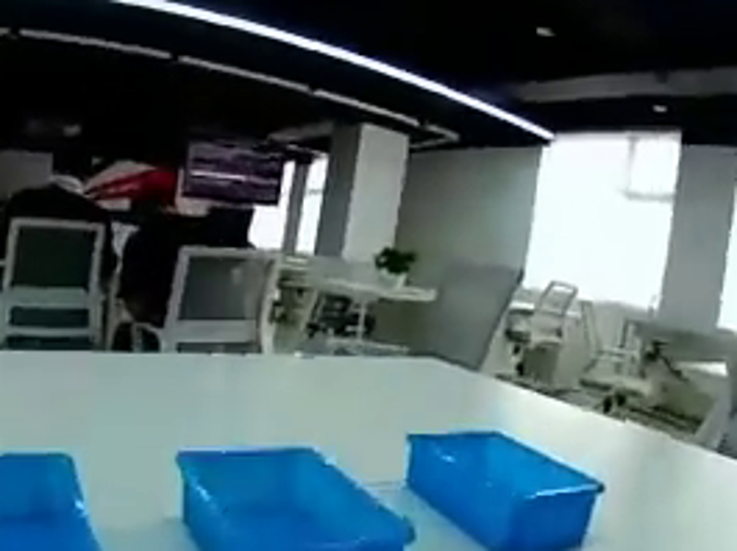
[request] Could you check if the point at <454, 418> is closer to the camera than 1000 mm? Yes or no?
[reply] yes
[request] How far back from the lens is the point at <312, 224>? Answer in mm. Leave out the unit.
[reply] 5821
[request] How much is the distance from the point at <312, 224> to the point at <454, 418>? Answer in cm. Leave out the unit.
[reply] 505.6
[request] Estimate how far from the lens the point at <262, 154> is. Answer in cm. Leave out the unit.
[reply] 341.5
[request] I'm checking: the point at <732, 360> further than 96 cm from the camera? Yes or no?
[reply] yes
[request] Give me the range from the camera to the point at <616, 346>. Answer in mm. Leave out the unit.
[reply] 4719
